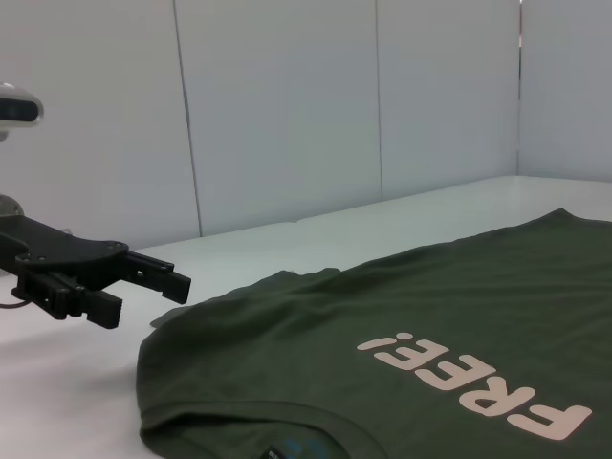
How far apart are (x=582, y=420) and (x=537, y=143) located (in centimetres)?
105.2

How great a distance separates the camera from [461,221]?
91.6 centimetres

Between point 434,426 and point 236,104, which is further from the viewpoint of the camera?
point 236,104

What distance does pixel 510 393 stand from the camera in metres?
0.385

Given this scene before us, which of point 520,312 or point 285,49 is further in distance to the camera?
point 285,49

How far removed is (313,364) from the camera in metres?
0.444

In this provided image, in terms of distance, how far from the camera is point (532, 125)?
1.301 meters

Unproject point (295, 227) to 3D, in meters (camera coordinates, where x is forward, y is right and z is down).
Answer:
(0.960, -0.026, -0.008)

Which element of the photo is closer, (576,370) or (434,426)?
(434,426)

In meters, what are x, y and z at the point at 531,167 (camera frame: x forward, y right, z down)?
(1.321, 0.497, -0.146)

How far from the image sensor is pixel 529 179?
1266 millimetres

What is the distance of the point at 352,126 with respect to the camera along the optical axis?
1.092m

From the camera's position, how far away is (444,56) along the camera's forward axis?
1188 mm

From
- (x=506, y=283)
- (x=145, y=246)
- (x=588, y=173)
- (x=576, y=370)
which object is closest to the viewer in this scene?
(x=576, y=370)

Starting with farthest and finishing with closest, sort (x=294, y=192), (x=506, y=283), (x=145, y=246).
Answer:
(x=294, y=192) → (x=145, y=246) → (x=506, y=283)

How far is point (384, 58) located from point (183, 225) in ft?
1.648

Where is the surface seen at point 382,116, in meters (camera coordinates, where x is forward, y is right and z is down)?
(1.126, 0.137, -0.225)

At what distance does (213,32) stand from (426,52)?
0.454 m

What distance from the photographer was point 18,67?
2.581ft

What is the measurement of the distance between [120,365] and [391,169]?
0.788 m

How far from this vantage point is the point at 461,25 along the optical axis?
3.932ft

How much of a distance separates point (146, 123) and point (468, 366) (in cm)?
64.5

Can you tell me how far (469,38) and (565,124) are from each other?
0.271 m
